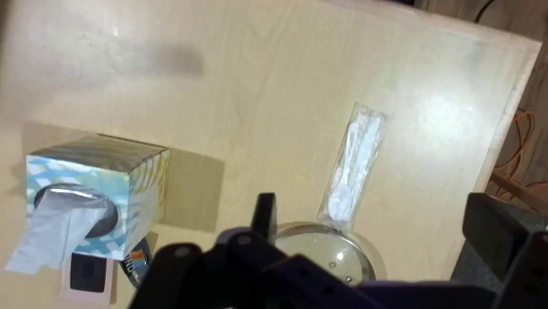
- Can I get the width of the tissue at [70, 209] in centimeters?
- 5.4 centimeters
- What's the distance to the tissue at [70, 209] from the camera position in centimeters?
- 37.3 centimeters
